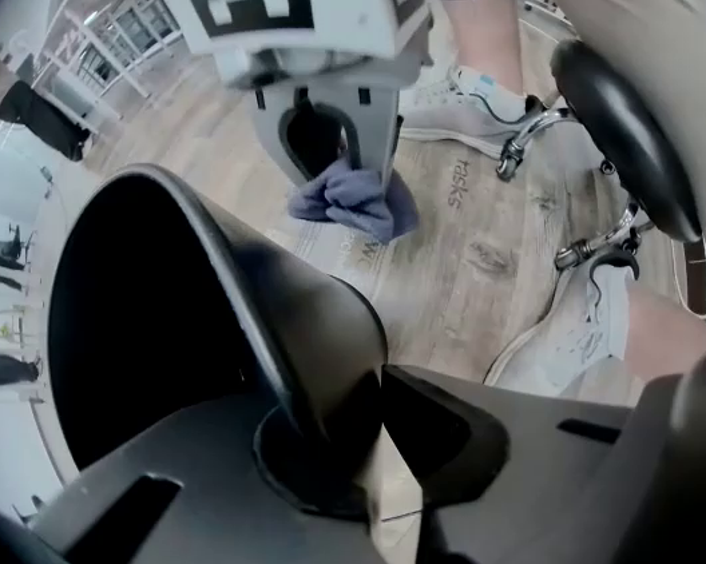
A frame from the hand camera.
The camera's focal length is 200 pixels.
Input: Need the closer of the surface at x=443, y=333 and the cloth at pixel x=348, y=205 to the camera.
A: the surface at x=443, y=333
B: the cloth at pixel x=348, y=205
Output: B
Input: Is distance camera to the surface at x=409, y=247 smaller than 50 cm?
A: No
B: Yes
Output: B
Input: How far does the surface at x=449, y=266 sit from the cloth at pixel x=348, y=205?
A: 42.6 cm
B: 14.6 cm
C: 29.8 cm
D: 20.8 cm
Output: D
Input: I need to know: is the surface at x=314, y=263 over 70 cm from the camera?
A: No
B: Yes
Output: A
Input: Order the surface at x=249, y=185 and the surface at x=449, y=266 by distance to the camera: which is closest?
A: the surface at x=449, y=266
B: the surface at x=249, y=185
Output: A
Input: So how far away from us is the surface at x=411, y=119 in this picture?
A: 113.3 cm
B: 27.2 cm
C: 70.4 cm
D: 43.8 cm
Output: B
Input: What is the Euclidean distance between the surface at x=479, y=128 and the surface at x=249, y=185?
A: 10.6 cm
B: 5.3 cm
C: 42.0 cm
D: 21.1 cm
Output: C
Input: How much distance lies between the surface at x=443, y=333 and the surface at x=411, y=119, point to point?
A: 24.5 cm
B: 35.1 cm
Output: B
